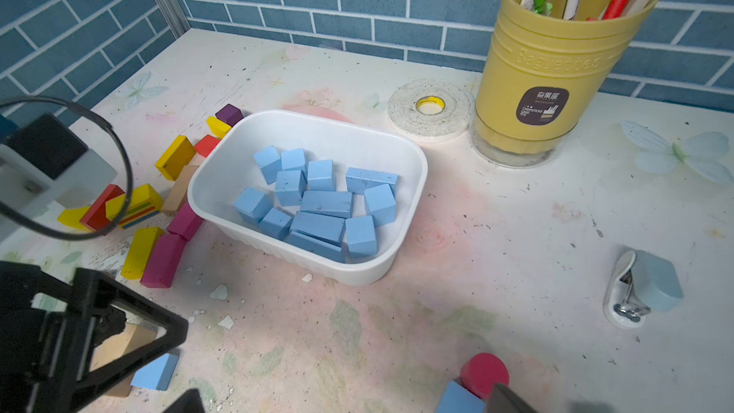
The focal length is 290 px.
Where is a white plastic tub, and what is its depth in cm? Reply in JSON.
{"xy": [367, 271], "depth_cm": 25.7}
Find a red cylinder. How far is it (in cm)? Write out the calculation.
Pixel: (484, 374)
Edges: (468, 389), (502, 361)
Size in pixels = √((502 - 468)² + (389 - 361)²) = 44 px
Physical size ≈ 3.4 cm
Depth = focal length · physical size / size in pixels = 290 · 3.4 / 44 = 22.4 cm
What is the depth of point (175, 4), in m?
0.671
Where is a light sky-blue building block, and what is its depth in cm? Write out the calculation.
Pixel: (326, 203)
Edges: (301, 203), (352, 205)
Size in pixels = √((352 - 301)² + (205 - 203)²) = 51 px
Physical size ≈ 6.3 cm
Depth = focal length · physical size / size in pixels = 290 · 6.3 / 51 = 35.8 cm
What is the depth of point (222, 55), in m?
0.611
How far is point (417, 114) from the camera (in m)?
0.425
